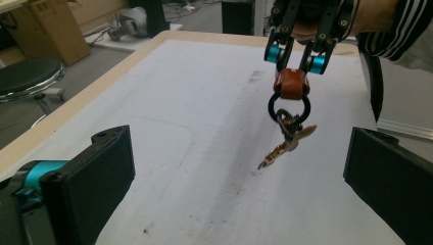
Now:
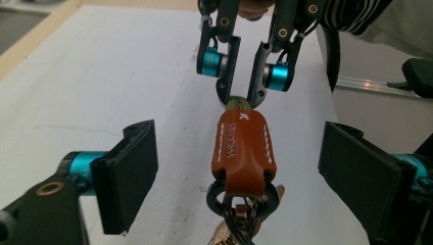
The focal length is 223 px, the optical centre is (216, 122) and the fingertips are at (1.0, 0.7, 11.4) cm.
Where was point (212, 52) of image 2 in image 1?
[275, 47]
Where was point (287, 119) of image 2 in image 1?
[329, 130]
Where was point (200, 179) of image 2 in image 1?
[251, 167]
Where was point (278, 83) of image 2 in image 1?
[317, 67]
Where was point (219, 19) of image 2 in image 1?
[281, 28]
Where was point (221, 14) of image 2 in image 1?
[283, 25]
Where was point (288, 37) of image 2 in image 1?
[326, 38]
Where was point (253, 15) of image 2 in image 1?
[304, 38]
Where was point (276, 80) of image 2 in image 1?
[315, 65]
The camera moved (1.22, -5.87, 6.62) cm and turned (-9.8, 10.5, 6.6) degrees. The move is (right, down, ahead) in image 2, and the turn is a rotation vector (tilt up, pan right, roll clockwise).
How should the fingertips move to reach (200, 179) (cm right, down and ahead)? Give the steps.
Match in image 1: (251, 167)
Lens distortion: small
With the camera's turn undone = (251, 167) rotated by (9.8, -10.5, -6.6) degrees = (212, 126)
Parallax in y = 126 - 179 = -53 px
Pixels from centre = 126 - 122 = 4 px
Depth = (focal length · move down - pixels from centre · move ahead) / parallax = (223 · (-5.87) - 4 · 6.62) / (-53) = (-1309.01 - 26.48) / (-53) = -1335.49 / (-53) = 25.2 cm
Right of the camera = (x - centre x) · depth / focal length = (200 - 216) · 25.2 / 223 = -1.8 cm
Down from the camera = (y - centre y) · depth / focal length = (179 - 122) · 25.2 / 223 = 6.4 cm
From the fingertips = (right, down, depth) - fingertips = (-1.8, 6.4, 25.2) - (1.0, 0.7, 11.4) = (-2.8, 5.7, 13.8) cm
Would the fingertips close on that exact spot? no
